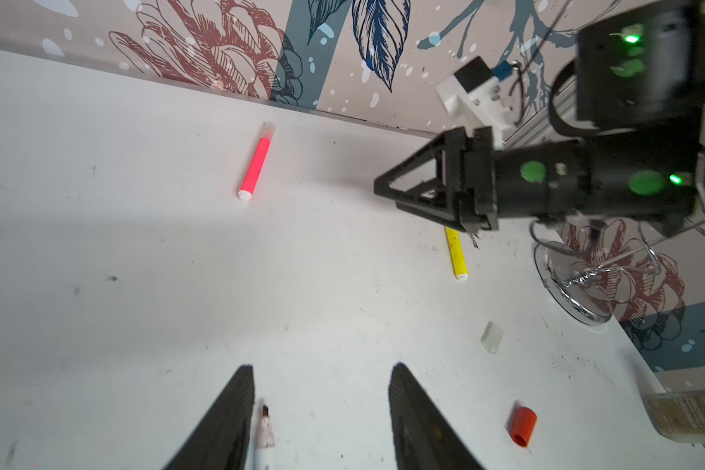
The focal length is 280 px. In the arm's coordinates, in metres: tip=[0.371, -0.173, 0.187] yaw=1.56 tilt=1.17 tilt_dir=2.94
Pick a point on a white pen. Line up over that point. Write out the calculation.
White pen: at (264, 438)
Going straight down, the gripper lands at: (233, 417)
Gap right in the image ≈ 0.023 m
Gap up in the image ≈ -0.013 m
Image right, in the arm's axes = (cos(yaw), sin(yaw)) = (cos(1.56), sin(1.56)) = (0.011, 1.000)
Image up, in the arm's axes = (-sin(yaw), cos(yaw)) = (-1.000, 0.011)
Move = gap right * image right + gap up * image up = 0.023 * (0.011, 1.000) + (-0.013) * (-1.000, 0.011) = (0.013, 0.023) m
New position = tip + move = (0.371, -0.173) + (0.013, 0.023) = (0.384, -0.150) m
Length of the move = sqrt(0.013^2 + 0.023^2) = 0.026 m
Lined up to begin with (within 0.02 m)? 0.026 >= 0.02, so no
